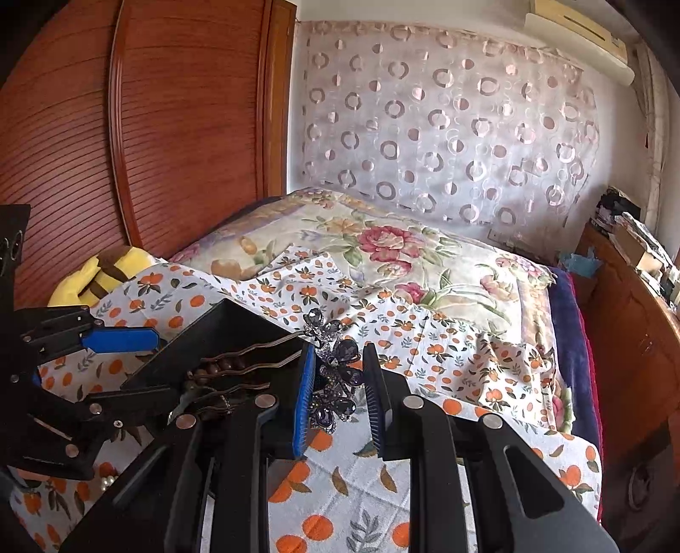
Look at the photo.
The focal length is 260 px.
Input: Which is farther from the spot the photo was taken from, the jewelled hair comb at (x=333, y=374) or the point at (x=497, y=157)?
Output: The point at (x=497, y=157) is further away.
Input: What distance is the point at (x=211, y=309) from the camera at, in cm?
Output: Depth: 21.0 centimeters.
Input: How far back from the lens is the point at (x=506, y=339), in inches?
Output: About 24.8 inches.
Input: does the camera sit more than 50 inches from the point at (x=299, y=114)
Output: yes
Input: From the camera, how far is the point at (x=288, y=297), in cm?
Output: About 69.6 centimeters.
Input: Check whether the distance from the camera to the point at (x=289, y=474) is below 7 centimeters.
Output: no
